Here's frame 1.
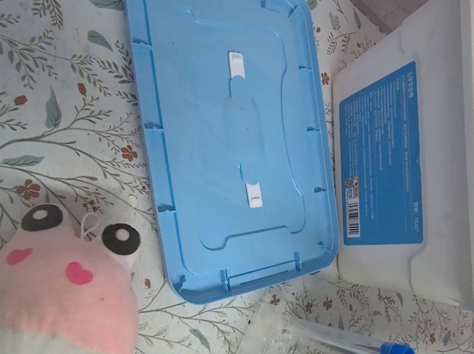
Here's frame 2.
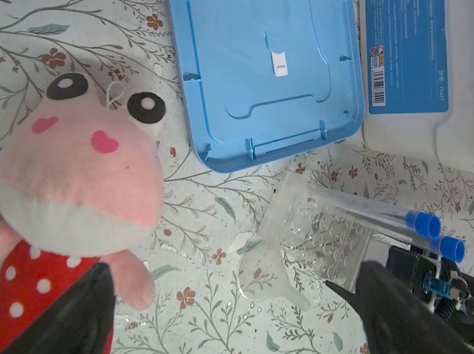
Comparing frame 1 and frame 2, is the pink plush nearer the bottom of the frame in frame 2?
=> no
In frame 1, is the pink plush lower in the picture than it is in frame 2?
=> yes
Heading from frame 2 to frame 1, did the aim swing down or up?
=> up
